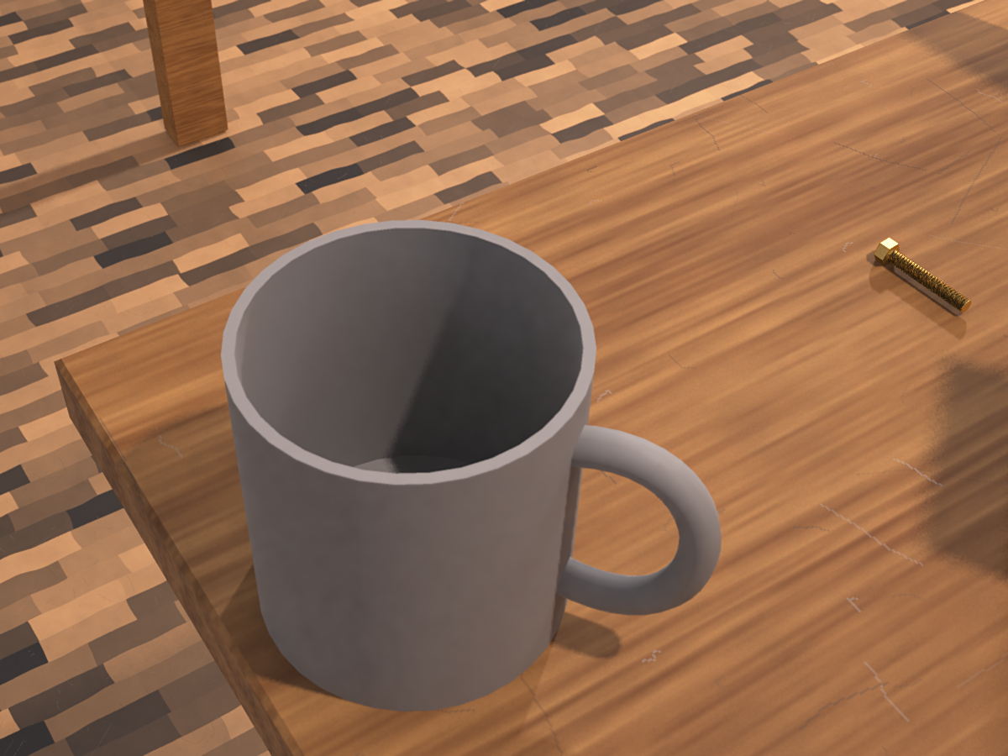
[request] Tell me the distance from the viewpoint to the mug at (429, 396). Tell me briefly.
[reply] The depth is 0.391 metres.
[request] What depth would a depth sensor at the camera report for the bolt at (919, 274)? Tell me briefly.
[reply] That's 0.471 metres.
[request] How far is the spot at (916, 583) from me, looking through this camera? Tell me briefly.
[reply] Roughly 0.389 metres.
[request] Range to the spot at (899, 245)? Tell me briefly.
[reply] The camera is 0.489 metres from the spot at (899, 245).
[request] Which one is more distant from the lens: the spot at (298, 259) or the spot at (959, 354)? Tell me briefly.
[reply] the spot at (959, 354)
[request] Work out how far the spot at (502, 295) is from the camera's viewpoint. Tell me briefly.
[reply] About 0.355 metres.
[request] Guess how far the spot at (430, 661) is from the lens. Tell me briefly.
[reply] I'd say 0.340 metres.
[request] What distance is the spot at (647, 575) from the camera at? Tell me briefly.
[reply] I'd estimate 0.350 metres.
